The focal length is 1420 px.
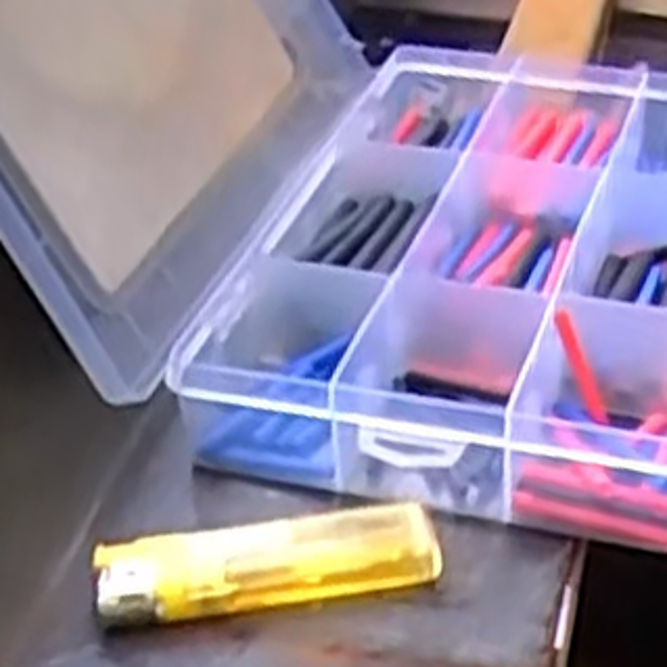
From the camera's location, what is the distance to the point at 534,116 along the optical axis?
483 mm

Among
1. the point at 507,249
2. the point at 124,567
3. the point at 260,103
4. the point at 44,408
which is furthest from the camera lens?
the point at 260,103

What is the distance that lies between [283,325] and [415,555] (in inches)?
3.54

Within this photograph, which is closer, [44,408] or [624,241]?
[44,408]

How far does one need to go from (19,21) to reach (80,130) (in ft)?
0.106

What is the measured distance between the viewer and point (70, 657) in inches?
12.48

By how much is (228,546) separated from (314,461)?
4.2 centimetres

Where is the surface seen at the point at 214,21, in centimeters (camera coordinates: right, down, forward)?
(-3.9, -10.1, 46.1)

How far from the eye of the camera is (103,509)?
0.356 metres

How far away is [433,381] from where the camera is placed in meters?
0.387

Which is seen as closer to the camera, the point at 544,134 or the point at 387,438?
the point at 387,438

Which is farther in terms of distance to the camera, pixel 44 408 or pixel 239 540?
pixel 44 408

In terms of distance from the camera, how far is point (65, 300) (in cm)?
35.0

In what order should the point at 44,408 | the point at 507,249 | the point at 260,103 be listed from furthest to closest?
the point at 260,103 → the point at 507,249 → the point at 44,408

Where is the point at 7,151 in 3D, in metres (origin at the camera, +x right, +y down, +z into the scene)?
(-0.081, -0.045, 0.353)

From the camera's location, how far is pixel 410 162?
43.8 centimetres

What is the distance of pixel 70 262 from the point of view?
36.3 cm

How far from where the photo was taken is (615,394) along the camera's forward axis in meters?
0.374

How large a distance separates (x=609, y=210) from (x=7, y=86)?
18.2 centimetres

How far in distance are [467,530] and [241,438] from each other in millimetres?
64

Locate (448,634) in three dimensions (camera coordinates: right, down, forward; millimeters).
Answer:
(26, 68, 320)

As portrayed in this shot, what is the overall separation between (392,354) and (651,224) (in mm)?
95

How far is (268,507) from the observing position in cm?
36.1
